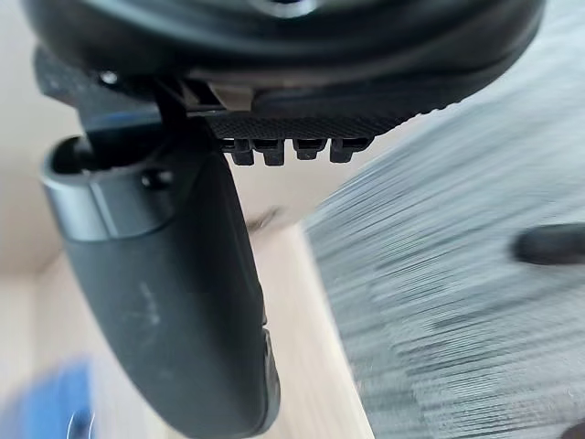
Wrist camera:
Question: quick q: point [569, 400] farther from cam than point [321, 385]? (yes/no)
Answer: no

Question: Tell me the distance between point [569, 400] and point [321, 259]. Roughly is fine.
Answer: In the real scene, point [569, 400] and point [321, 259] are separated by 0.50 meters, point to point.

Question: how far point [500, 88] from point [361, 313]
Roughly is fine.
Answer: Point [361, 313] lies at a distance from point [500, 88] of about 0.54 meters.

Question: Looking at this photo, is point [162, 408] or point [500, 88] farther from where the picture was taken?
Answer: In terms of distance to the camera, between point [162, 408] and point [500, 88] the larger belongs to point [500, 88].

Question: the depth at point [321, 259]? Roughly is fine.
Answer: The camera is separated from point [321, 259] by 0.71 meters.

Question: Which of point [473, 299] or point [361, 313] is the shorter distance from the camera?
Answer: From the camera's viewpoint, the closer of point [473, 299] and point [361, 313] is point [473, 299].

